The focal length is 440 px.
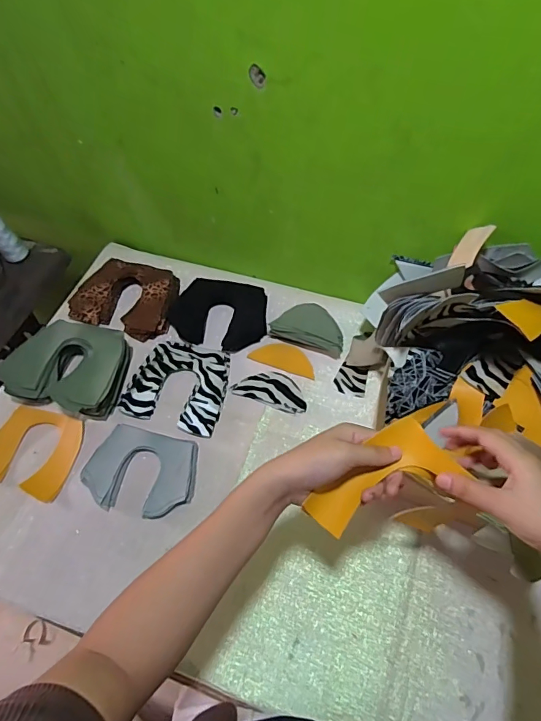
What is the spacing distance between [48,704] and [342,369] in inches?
21.08

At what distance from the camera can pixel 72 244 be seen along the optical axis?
92.7cm

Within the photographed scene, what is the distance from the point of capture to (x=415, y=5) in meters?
0.416

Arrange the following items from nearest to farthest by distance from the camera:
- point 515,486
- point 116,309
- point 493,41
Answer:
point 515,486 < point 493,41 < point 116,309

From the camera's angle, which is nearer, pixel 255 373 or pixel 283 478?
pixel 283 478

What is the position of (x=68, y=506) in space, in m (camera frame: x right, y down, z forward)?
(-0.284, 0.210, 0.627)

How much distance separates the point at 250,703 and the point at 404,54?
706mm

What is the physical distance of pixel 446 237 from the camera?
591 mm

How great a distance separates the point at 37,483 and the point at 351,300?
1.847 ft

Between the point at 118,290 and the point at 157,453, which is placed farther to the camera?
the point at 118,290

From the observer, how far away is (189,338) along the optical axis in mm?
755

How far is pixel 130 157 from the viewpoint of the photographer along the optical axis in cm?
70.1

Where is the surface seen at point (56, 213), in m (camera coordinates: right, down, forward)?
(-0.400, -0.273, 0.877)

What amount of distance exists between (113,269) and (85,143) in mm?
196

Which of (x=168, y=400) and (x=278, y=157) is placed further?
(x=168, y=400)

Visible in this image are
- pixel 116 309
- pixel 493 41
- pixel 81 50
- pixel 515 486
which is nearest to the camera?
pixel 515 486

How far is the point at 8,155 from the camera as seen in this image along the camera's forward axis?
2.699 feet

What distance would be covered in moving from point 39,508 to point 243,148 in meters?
0.574

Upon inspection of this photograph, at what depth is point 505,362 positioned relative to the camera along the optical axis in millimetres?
541

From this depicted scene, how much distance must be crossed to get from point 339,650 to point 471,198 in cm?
56.4

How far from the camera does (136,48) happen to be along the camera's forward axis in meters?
0.567

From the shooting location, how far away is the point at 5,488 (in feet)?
2.126

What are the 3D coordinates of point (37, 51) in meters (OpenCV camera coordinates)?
(-0.300, -0.398, 0.622)
